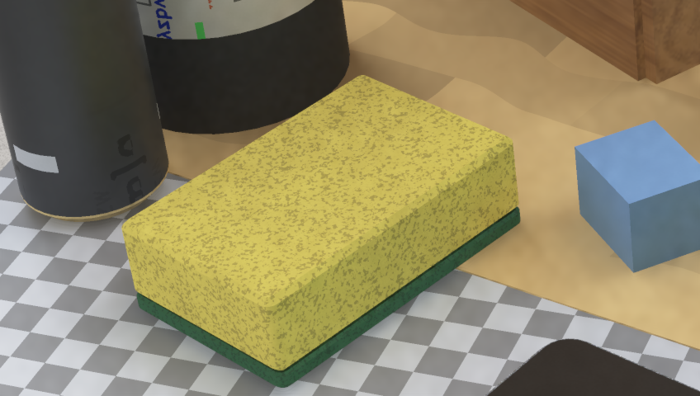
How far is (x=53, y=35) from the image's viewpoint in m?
0.739

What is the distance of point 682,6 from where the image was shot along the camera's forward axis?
2.634 feet

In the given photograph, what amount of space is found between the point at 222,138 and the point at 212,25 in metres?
0.045

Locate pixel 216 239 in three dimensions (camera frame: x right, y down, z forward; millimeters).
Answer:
(-41, 13, 708)

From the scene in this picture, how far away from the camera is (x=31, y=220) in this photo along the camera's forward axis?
2.598 feet

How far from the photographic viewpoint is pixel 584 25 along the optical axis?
83.4 centimetres

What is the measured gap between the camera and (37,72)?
0.748 metres

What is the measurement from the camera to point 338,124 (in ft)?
2.473

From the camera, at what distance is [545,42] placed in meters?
0.846

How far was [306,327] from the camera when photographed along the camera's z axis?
2.273 ft

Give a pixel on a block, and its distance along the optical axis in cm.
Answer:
[640,195], 71.1 cm

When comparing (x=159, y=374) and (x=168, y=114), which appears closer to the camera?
(x=159, y=374)

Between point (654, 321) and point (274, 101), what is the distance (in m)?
0.183

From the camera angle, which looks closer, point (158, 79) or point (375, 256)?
point (375, 256)

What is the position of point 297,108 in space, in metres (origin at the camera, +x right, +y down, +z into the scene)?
(-0.019, -0.032, 0.825)

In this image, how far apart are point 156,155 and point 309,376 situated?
122mm

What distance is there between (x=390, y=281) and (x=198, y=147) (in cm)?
13.0
